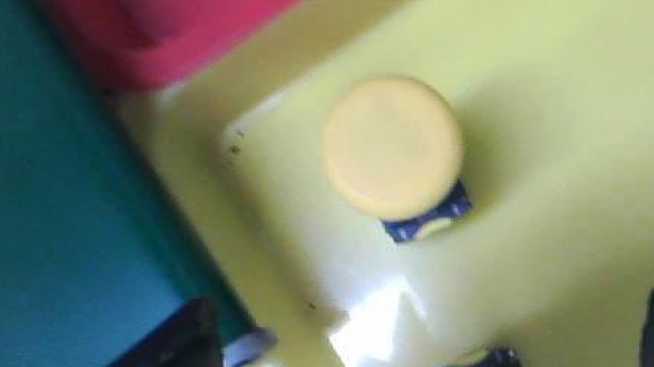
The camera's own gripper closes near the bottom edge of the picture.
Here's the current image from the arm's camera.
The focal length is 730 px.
lateral correction for the red tray at (147, 0): left
the yellow button at (393, 141) forward separation from the gripper tips along the approach axis (inches): 3.3
sensor-to-yellow tray at (653, 11) distance (inches): 10.7
forward reach from the fingertips to the red tray at (147, 0) (inches): 7.4
sideways alignment to the yellow tray at (653, 11) (inches; count right as positive): 3.1
